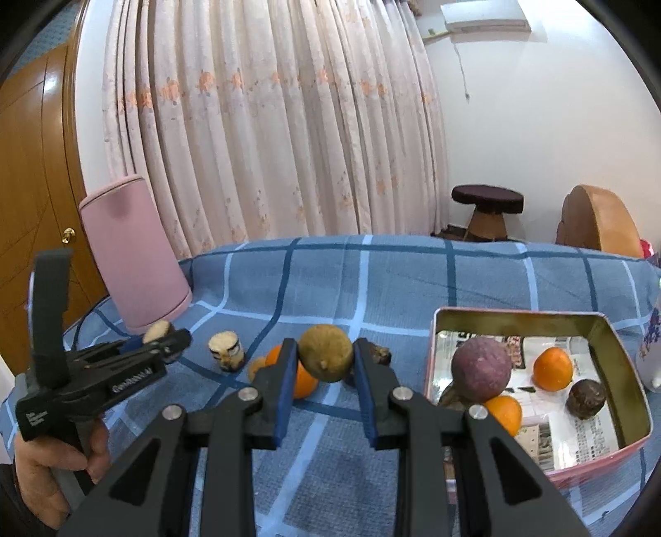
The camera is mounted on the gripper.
Please determine how far apart the spot at pixel x=146, y=244 and the spot at pixel x=334, y=205 are. Answer in m. Roughly is fine. Number only.
Answer: 1.16
Check: the spot at pixel x=483, y=181 nearer than 1.2 meters to camera? Yes or no?
Answer: no
Say the depth of the spot at pixel x=385, y=433. Answer in m. Roughly is fine. Number only.
Answer: 0.06
How much farther off is the spot at pixel x=334, y=205 than the spot at pixel x=202, y=200 (m)? Roughly is fine. Number only.
Answer: 0.44
